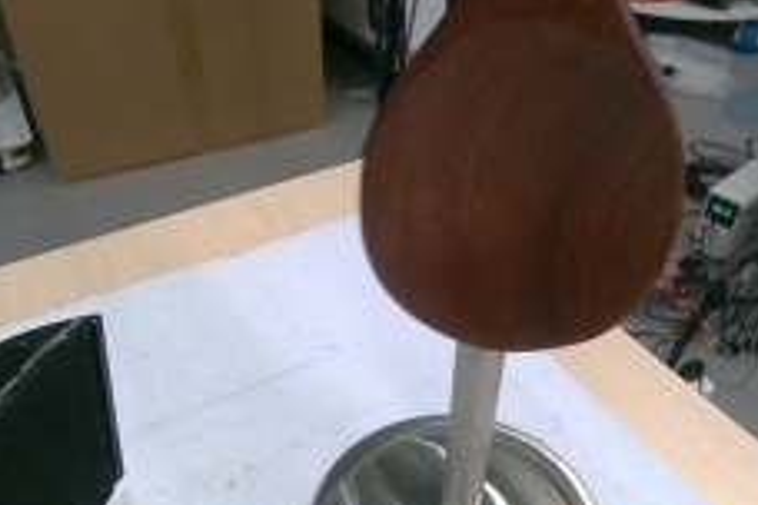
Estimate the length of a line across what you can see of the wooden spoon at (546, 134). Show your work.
True span ≈ 6.5 cm
Endpoints: (370, 134), (676, 134)
Span in the image = 676 - 370 = 306 px
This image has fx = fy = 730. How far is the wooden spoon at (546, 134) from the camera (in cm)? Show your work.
Depth = focal length * true span / span in the image = 730 * 6.5 / 306 = 15.5 cm
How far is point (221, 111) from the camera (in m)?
1.89
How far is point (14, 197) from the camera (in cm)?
177.5
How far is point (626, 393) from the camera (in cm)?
43.9
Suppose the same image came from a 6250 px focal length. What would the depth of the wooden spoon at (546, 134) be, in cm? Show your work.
Depth = focal length * true span / span in the image = 6250 * 6.5 / 306 = 132.8 cm
